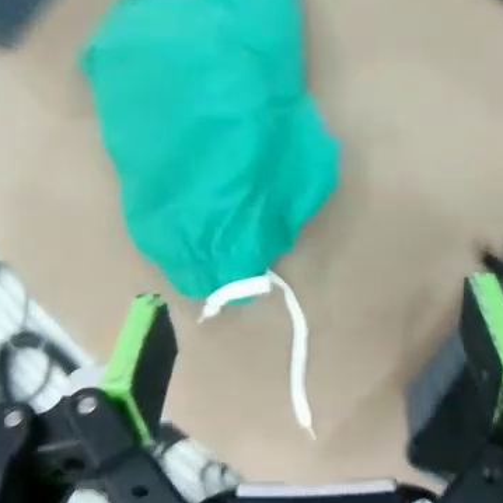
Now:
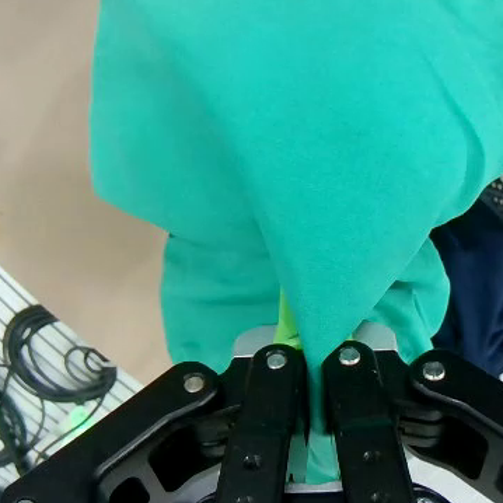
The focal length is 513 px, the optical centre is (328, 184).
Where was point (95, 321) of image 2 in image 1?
[220, 432]
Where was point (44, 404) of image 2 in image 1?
out of view
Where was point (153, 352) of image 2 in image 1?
[283, 464]
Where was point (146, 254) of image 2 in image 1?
[269, 360]
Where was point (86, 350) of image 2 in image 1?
[220, 467]
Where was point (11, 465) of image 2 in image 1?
out of view
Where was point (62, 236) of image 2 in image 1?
[180, 345]
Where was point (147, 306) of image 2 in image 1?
[274, 415]
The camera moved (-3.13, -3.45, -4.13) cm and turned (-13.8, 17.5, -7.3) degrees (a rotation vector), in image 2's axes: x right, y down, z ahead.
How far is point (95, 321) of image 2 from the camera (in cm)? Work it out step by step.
Same point in image 1: (220, 432)
Lens distortion: too large to triangulate
Estimated depth ≈ 53.1 cm
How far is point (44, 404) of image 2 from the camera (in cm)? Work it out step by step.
Same point in image 1: out of view, so can't triangulate
Estimated depth ≈ 66.3 cm
